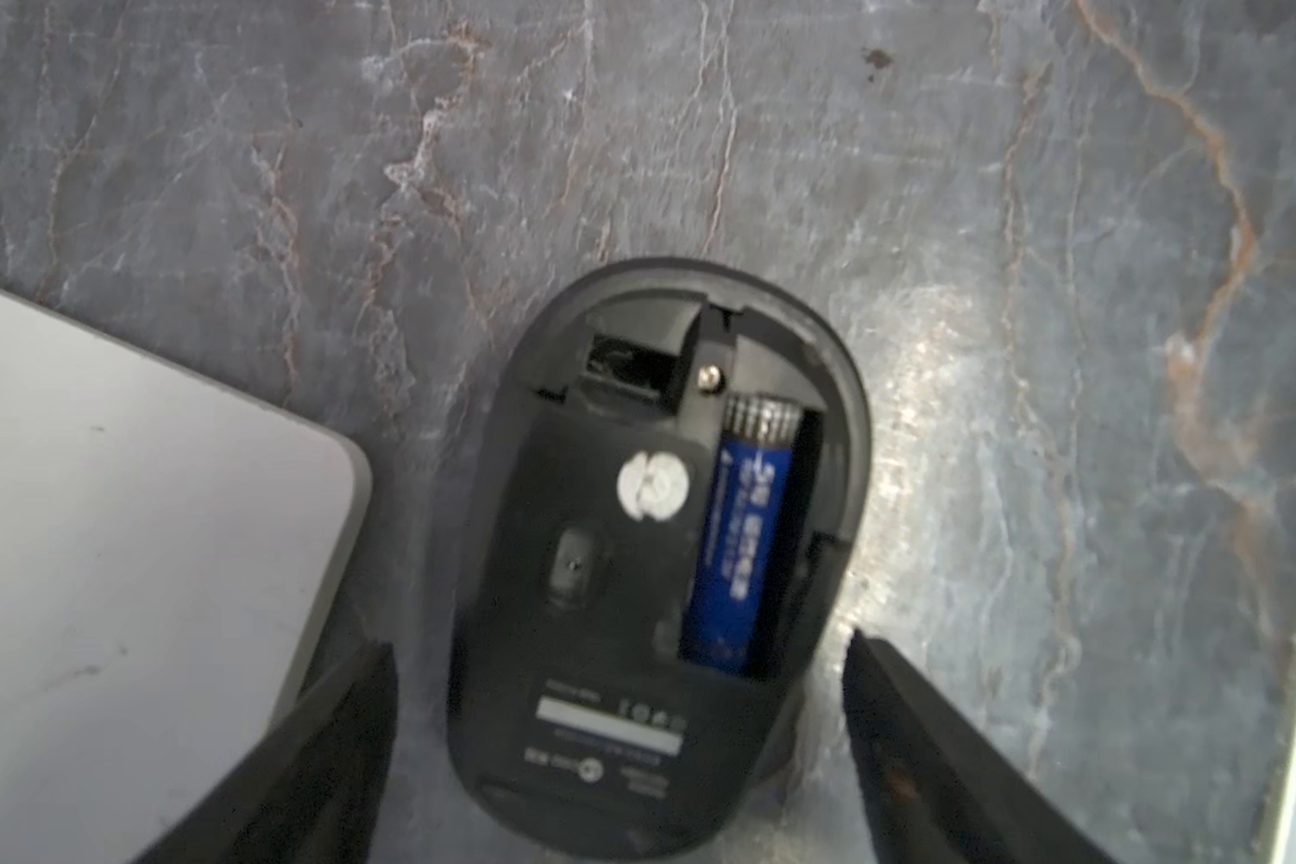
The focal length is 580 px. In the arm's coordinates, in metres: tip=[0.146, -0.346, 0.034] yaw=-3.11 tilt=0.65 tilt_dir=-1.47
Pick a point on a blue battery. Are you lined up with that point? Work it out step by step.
Blue battery: pixel (758, 420)
Where the gripper would land, going straight down: (608, 675)
Error right in the picture ≈ 0.025 m
Error up in the picture ≈ 0.038 m
Picture right, in the arm's axes = (cos(yaw), sin(yaw)) = (cos(-3.11), sin(-3.11)) = (-1.000, -0.032)
Picture up, in the arm's axes = (-sin(yaw), cos(yaw)) = (0.032, -1.000)
Move = error right × picture right + error up × picture up = 0.025 × (-1.000, -0.032) + 0.038 × (0.032, -1.000) = (-0.024, -0.039) m
Target = tip + move = (0.146, -0.346) + (-0.024, -0.039) = (0.122, -0.385) m
Distance to move = √((-0.024)² + (-0.039)²) = 0.046 m
Lined up (within 0.02 m)? 0.046 ≥ 0.02, so no
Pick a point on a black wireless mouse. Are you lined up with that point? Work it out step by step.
Black wireless mouse: pixel (666, 502)
Where the gripper would land, going straight down: (608, 675)
Error right in the picture ≈ 0.010 m
Error up in the picture ≈ 0.027 m
Picture right, in the arm's axes = (cos(yaw), sin(yaw)) = (cos(-3.11), sin(-3.11)) = (-1.000, -0.032)
Picture up, in the arm's axes = (-sin(yaw), cos(yaw)) = (0.032, -1.000)
Move = error right × picture right + error up × picture up = 0.010 × (-1.000, -0.032) + 0.027 × (0.032, -1.000) = (-0.009, -0.027) m
Target = tip + move = (0.146, -0.346) + (-0.009, -0.027) = (0.137, -0.373) m
Distance to move = √((-0.009)² + (-0.027)²) = 0.028 m
Lined up (within 0.02 m)? 0.028 ≥ 0.02, so no
